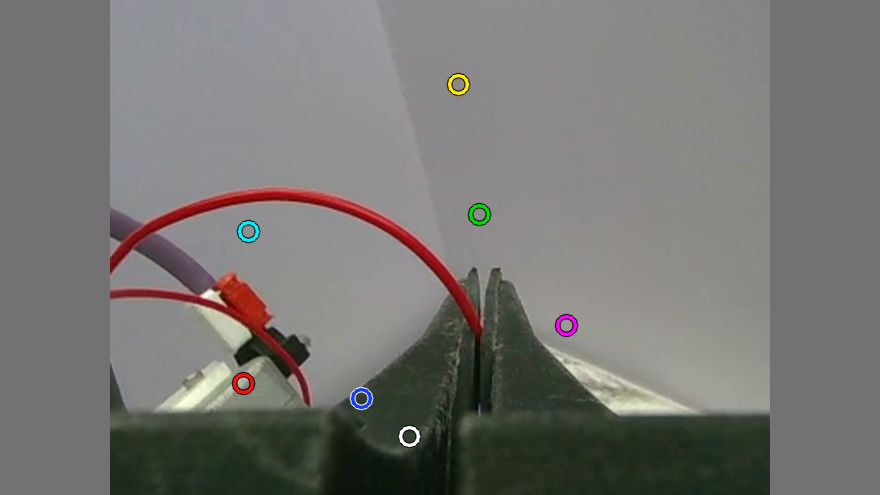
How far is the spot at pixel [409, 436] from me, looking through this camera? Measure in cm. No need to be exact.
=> roughly 7 centimetres
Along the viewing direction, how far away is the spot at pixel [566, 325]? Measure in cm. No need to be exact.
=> roughly 91 centimetres
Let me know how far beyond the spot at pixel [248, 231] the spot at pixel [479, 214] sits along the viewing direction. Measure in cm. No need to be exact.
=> roughly 14 centimetres
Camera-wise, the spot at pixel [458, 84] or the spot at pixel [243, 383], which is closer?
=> the spot at pixel [243, 383]
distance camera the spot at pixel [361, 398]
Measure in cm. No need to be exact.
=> roughly 9 centimetres
